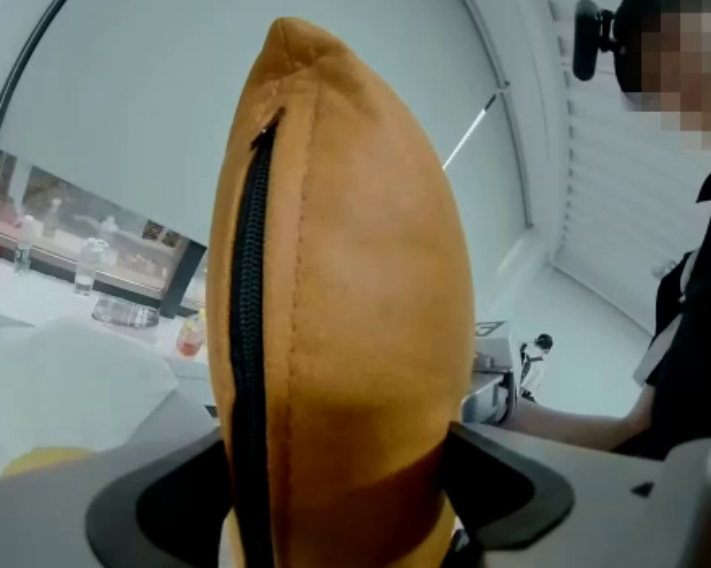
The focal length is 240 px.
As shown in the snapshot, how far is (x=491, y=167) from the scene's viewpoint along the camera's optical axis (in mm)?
1604

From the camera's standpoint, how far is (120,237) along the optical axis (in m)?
0.97

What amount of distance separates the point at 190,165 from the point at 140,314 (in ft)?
1.97

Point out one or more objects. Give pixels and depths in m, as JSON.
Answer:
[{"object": "fabric", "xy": [344, 512], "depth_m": 0.056}]

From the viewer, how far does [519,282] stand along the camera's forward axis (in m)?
2.62

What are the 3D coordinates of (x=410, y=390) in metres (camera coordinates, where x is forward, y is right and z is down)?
(0.064, 0.016, 0.030)

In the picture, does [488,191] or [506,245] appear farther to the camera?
[506,245]

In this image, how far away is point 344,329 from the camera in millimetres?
57

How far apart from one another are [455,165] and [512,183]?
0.90 meters

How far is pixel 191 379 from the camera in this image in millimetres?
845

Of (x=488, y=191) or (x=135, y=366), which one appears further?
(x=488, y=191)

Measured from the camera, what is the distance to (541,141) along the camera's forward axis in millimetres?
1503

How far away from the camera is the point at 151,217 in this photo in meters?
0.69

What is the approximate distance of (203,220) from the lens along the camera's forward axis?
2.638ft

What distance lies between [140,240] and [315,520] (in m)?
1.56

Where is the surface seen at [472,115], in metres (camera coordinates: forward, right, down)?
(1.254, 0.692, -1.011)

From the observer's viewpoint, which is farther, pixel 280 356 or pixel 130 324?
pixel 130 324

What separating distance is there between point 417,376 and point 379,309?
2.3cm
